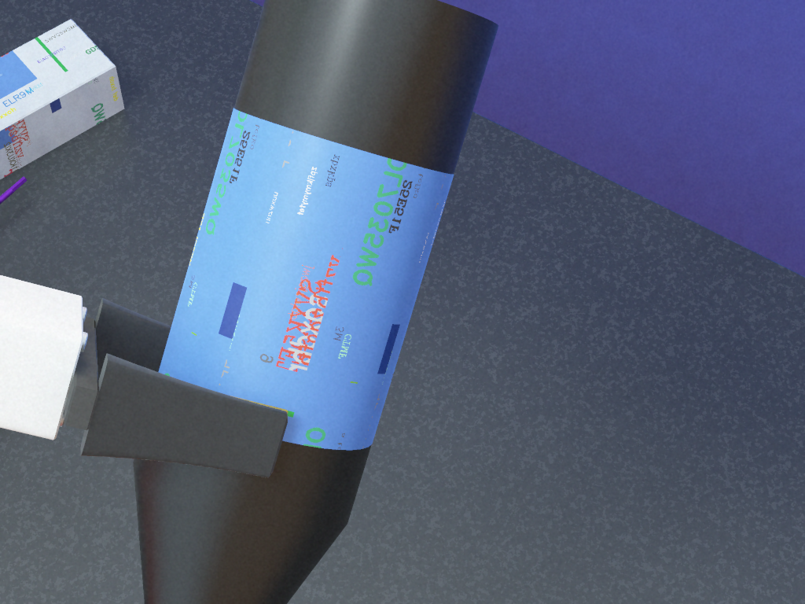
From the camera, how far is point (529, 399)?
0.778 m

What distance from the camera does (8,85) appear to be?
2.742ft

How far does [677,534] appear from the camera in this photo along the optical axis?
2.427ft

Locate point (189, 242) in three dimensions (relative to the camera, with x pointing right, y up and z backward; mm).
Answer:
(-112, 31, -827)

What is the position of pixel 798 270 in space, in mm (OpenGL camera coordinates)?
(259, 20, -1029)

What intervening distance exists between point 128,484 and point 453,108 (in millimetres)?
406

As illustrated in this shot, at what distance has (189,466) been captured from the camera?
0.397 m

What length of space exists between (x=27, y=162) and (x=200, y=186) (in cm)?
9.5

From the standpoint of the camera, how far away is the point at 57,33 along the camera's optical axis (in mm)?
856

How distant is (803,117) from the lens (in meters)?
0.924

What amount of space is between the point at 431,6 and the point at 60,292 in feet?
0.431

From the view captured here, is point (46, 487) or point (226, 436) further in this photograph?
point (46, 487)

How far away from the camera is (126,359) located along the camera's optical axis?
444mm

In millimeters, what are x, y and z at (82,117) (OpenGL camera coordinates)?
(-174, 100, -856)

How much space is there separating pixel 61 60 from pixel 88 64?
0.015m

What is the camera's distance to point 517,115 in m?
1.077

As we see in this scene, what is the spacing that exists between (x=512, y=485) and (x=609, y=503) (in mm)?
47

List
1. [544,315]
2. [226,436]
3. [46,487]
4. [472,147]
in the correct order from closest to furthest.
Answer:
[226,436] < [46,487] < [544,315] < [472,147]

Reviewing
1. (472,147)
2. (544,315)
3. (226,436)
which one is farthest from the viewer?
(472,147)

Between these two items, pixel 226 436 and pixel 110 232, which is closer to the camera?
pixel 226 436

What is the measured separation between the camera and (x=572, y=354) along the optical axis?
2.601 ft

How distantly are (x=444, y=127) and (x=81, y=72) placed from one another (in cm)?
48.9

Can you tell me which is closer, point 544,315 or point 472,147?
point 544,315
